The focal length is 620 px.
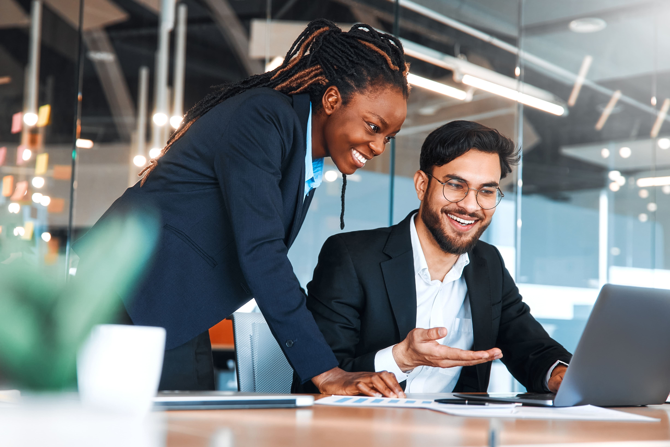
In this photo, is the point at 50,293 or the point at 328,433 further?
the point at 50,293

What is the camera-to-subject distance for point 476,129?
1.98 meters

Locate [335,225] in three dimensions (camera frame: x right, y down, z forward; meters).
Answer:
(0.00, 0.01, 3.70)

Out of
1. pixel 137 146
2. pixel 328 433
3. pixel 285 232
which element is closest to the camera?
pixel 328 433

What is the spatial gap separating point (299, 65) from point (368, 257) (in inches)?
23.5

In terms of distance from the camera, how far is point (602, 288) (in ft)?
3.45

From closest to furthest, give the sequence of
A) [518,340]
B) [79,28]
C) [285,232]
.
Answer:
[285,232]
[518,340]
[79,28]

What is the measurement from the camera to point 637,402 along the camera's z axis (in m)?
1.23

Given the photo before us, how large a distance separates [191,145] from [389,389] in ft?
2.12

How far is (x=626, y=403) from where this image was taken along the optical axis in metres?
1.22

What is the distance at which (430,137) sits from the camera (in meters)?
2.04

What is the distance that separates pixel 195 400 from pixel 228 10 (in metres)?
4.31

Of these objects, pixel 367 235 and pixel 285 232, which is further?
pixel 367 235

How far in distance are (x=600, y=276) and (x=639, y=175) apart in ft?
2.55

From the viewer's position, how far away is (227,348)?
3.60 metres

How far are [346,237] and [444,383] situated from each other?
0.51 m

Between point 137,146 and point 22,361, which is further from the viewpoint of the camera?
point 137,146

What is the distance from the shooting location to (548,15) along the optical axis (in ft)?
14.9

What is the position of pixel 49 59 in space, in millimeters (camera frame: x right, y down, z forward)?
(-2141, -1230, 4633)

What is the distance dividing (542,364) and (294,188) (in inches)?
33.5

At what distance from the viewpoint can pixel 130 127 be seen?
16.4 feet

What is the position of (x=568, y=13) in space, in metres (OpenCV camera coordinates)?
(1.71, -1.54, 4.53)

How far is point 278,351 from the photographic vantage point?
5.57 feet
